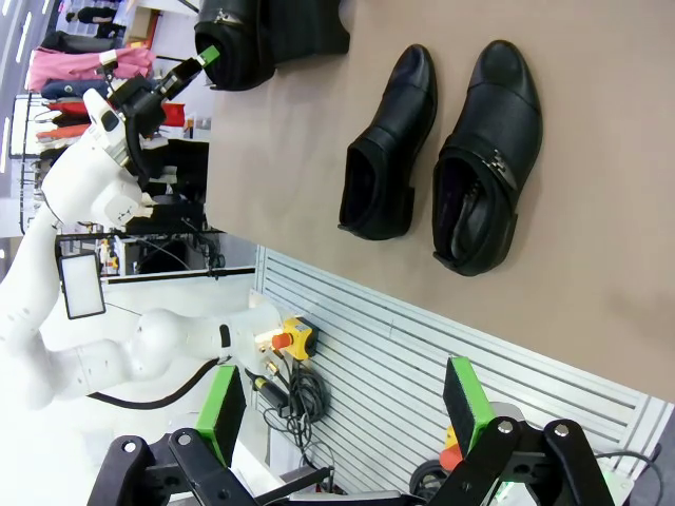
farther of the surface at (x=261, y=303) and the surface at (x=157, y=42) = The surface at (x=157, y=42)
farther of the surface at (x=484, y=336) and the surface at (x=280, y=269) = The surface at (x=280, y=269)
farther of the surface at (x=197, y=147) and the surface at (x=80, y=455) = The surface at (x=197, y=147)
the surface at (x=205, y=253) → the surface at (x=484, y=336) length = 3114 millimeters
depth of the surface at (x=205, y=253) = 3344 millimeters
